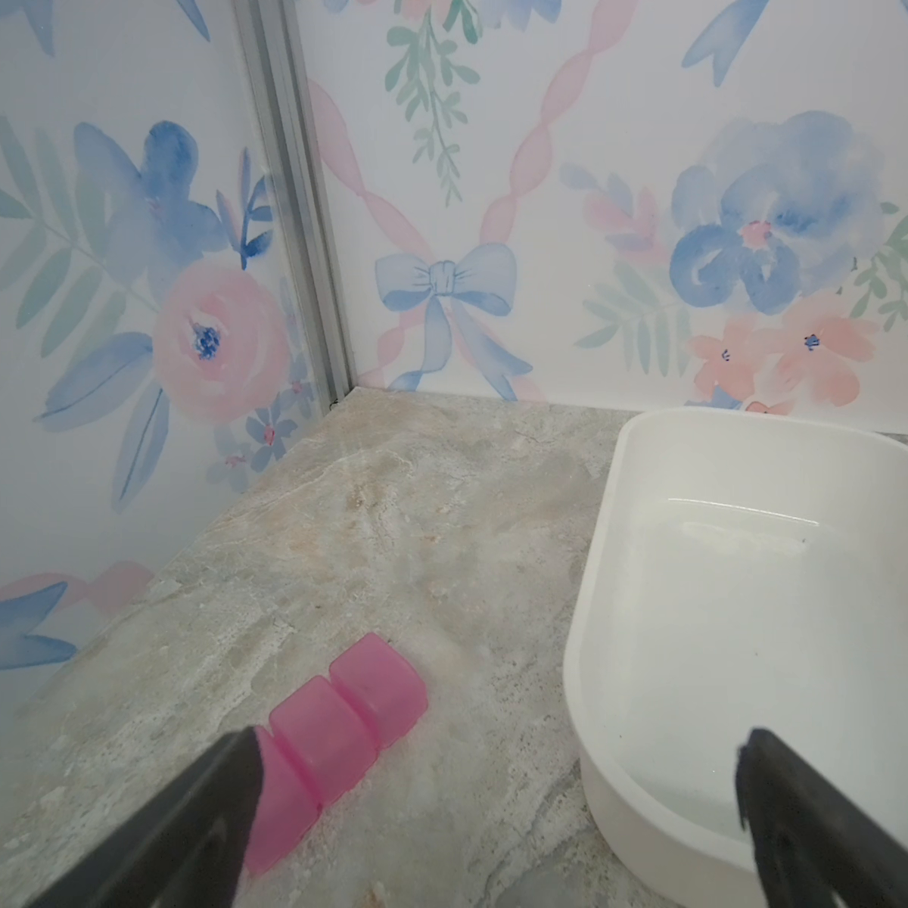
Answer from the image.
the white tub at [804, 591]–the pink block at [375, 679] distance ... 22.9cm.
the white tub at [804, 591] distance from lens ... 27.8cm.
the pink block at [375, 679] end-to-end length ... 4.3cm.
